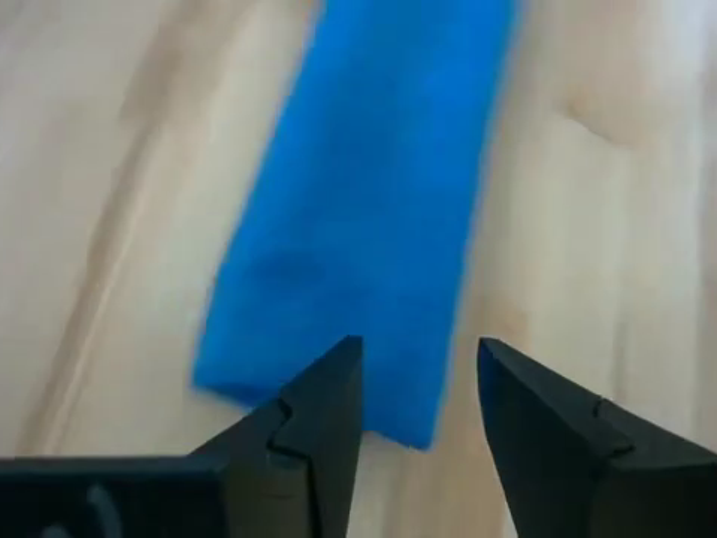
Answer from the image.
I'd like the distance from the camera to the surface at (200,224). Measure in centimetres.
approx. 14.6 cm

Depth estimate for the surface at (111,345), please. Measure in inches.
approx. 5.2 in

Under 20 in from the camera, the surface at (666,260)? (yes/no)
yes

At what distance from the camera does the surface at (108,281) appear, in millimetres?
approx. 135 mm

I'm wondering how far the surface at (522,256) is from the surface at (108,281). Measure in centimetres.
approx. 14.1 cm

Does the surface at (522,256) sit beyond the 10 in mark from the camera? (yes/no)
no

